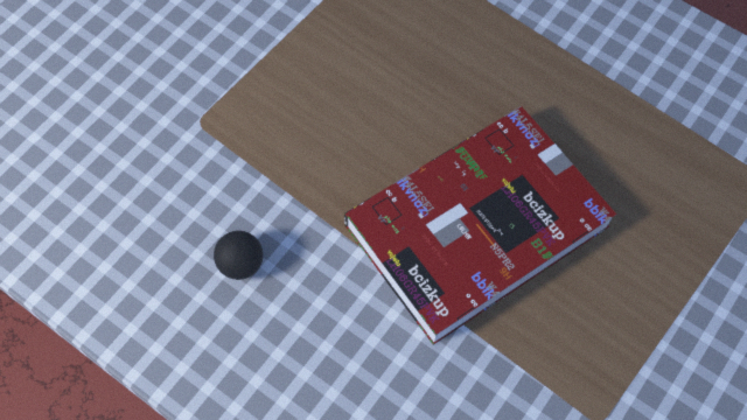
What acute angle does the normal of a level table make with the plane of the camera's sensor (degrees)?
64
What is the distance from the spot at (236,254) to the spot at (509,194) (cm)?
23.4
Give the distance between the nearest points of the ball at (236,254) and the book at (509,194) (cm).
7.4
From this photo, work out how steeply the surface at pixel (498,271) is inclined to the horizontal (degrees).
0
